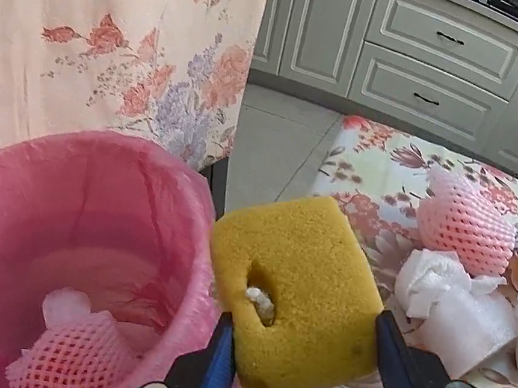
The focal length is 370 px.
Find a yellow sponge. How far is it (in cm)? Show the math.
Position in the image: (301, 251)
Endpoints: (230, 312), (372, 277)
Size in pixels = sqrt((372 - 230)^2 + (312 - 277)^2) = 146 px
Physical size ≈ 4.8 cm
Depth = focal length * physical size / size in pixels = 370 * 4.8 / 146 = 12.2 cm
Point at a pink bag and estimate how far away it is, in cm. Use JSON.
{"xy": [100, 213], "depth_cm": 29.3}
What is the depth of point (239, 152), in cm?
144.9
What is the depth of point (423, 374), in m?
0.08
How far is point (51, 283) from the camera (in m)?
0.30
